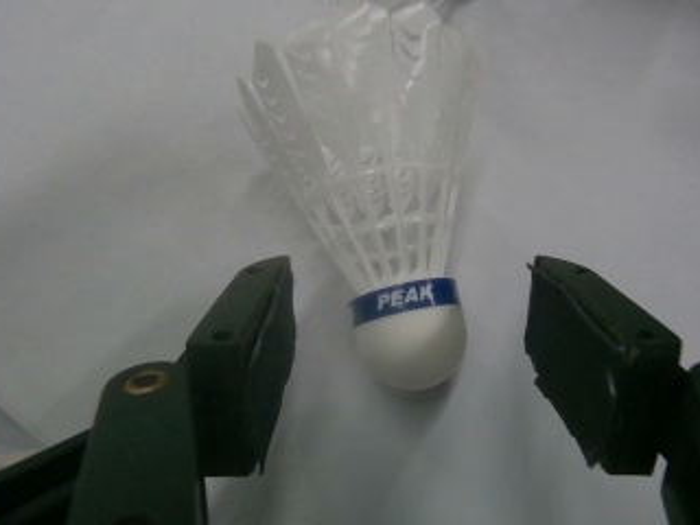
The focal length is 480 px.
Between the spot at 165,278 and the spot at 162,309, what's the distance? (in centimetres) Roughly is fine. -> Somewhere around 1 centimetre.
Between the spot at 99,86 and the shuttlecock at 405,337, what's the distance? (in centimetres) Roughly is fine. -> Somewhere around 13 centimetres.
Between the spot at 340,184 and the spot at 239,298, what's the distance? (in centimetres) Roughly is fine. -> Somewhere around 4 centimetres.
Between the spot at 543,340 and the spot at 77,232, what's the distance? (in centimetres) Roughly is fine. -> Somewhere around 12 centimetres.
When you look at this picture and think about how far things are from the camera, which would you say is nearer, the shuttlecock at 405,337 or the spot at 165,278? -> It looks like the shuttlecock at 405,337 is nearer.
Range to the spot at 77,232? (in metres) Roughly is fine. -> The spot at 77,232 sits about 0.13 metres away.
